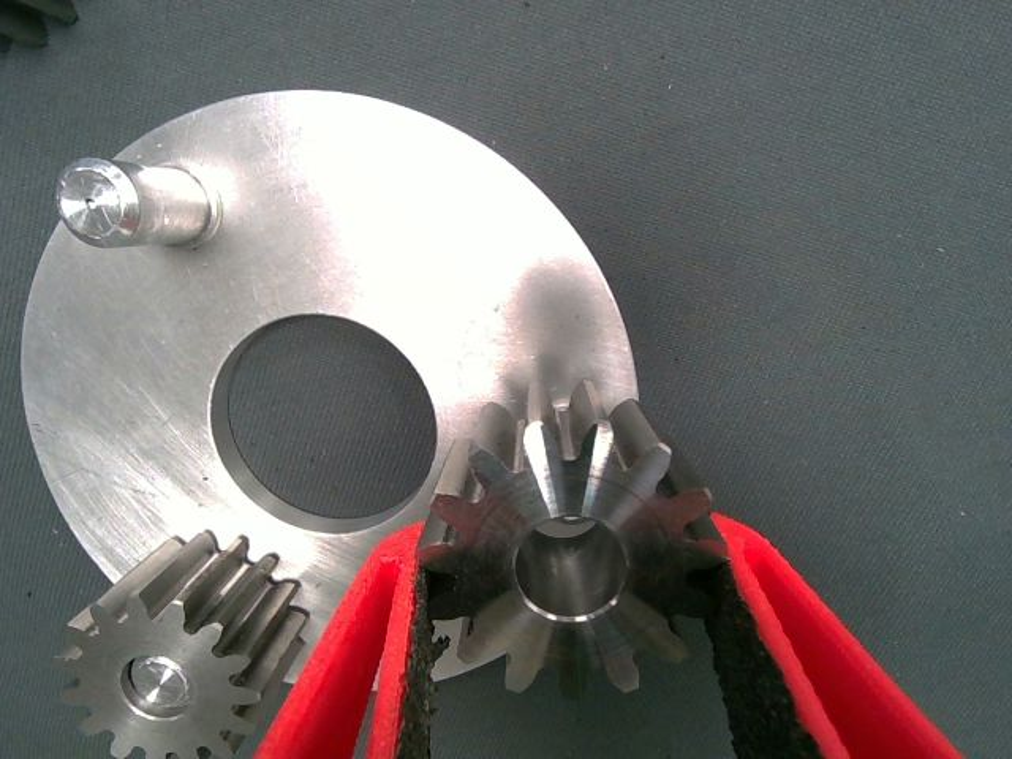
Prompt: What would you say the width of the bare pin is (meters)? Number only.
Response: 0.015

Prompt: How long is the bare pin at its longest point (meters)? Number only.
Response: 0.029

Prompt: In three-dimensional space, how far apart are the seated gear and the bare pin (meters)? Number only.
Response: 0.091

Prompt: From this vantage point, how far off is the seated gear (meters)? Number only.
Response: 0.123

